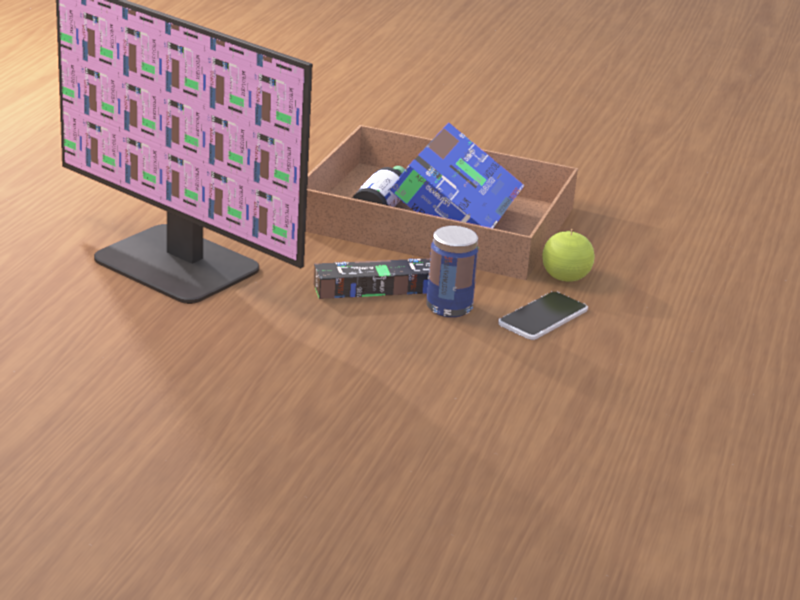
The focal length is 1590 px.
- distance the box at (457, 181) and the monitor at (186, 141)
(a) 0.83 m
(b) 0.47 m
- (b) 0.47 m
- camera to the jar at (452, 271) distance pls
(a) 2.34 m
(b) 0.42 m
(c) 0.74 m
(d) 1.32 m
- (a) 2.34 m
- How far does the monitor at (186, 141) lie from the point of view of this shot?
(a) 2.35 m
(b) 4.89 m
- (a) 2.35 m
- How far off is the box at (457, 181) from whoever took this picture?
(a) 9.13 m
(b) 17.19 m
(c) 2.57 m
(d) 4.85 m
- (c) 2.57 m
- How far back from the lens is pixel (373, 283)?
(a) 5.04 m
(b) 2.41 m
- (b) 2.41 m
